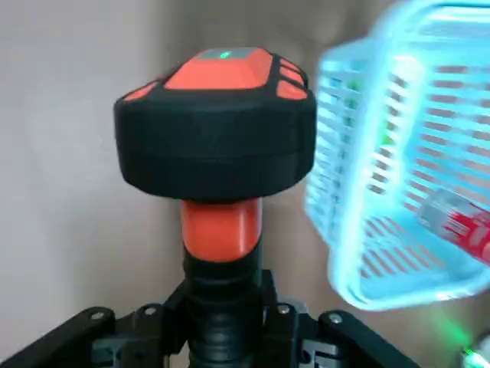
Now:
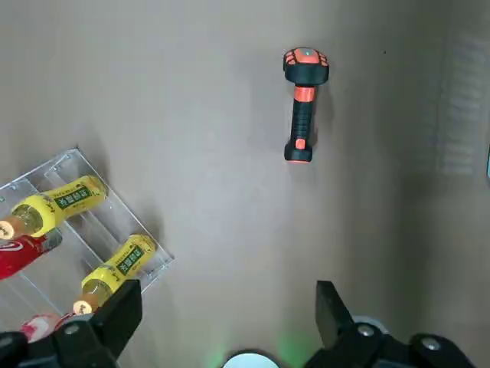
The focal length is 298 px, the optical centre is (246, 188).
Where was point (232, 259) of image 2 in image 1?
out of view
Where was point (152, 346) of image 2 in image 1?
out of view
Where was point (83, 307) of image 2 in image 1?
out of view
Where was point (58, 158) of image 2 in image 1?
out of view
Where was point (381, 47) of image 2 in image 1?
[165, 41]
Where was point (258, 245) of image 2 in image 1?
[23, 309]
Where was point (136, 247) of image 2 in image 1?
out of view
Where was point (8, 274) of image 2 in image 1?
out of view
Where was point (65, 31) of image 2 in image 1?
out of view
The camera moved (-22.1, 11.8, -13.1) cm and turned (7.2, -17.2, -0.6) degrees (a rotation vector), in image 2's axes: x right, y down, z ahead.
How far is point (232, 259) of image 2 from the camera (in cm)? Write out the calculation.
In image 1: out of view, so can't triangulate
Depth ≈ 64.3 cm
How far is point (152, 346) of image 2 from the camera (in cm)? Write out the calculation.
In image 1: out of view, so can't triangulate
Depth ≈ 71.9 cm
